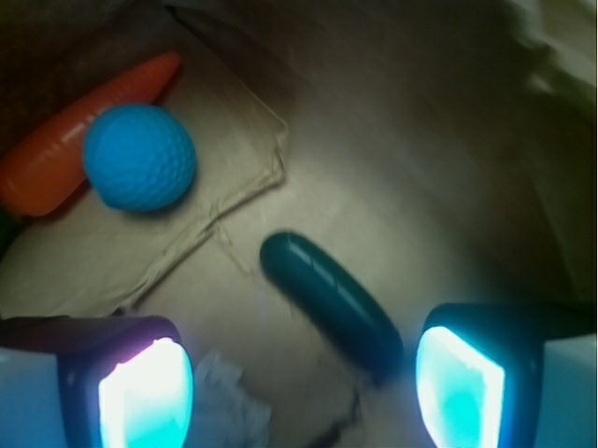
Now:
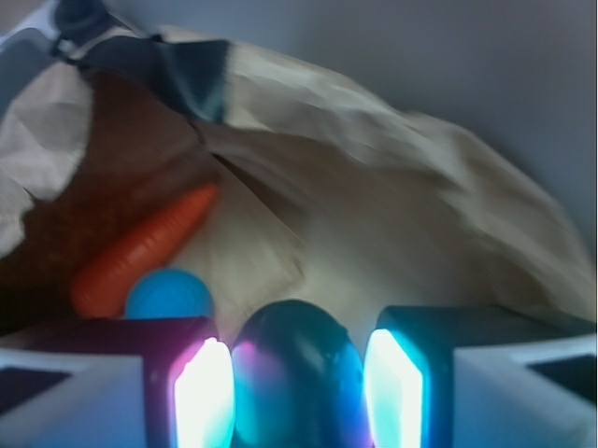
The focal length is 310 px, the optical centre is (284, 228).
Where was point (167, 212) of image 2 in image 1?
[115, 85]
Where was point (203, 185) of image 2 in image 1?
[163, 56]
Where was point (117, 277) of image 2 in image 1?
[49, 162]
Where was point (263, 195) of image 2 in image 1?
[240, 72]
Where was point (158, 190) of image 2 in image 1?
[106, 62]
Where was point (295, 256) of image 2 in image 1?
[277, 149]
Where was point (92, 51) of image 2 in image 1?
out of view
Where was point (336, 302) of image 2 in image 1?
[325, 208]
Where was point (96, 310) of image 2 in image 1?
[25, 203]
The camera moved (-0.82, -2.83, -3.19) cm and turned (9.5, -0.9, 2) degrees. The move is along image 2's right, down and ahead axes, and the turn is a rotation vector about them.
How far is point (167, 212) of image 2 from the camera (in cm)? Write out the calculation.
In image 1: (115, 85)
Lens distortion: too large to triangulate
Depth by eye ≈ 16.8 cm
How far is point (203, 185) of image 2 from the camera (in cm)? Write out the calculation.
In image 1: (163, 56)
Lens distortion: too large to triangulate
Depth by eye ≈ 18.1 cm
